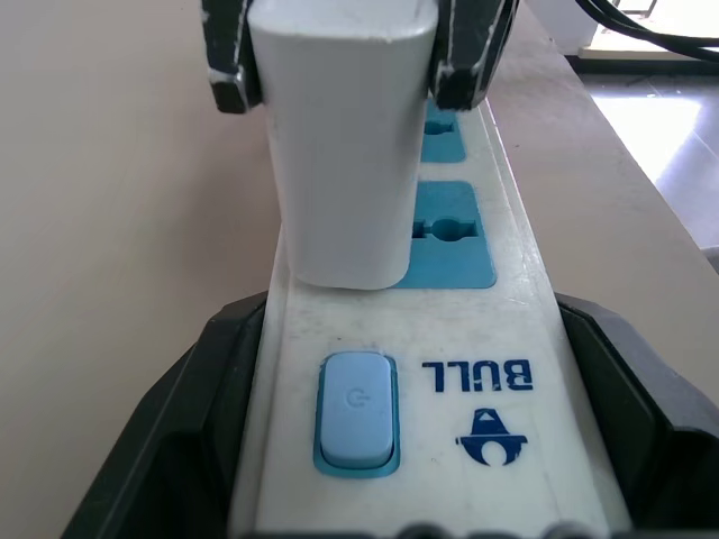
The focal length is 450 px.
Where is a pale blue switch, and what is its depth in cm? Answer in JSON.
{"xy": [357, 409], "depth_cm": 7.3}
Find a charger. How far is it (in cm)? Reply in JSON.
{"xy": [343, 147], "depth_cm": 6.7}
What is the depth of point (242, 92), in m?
0.062
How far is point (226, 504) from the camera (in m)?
0.068
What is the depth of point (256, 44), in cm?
6.1
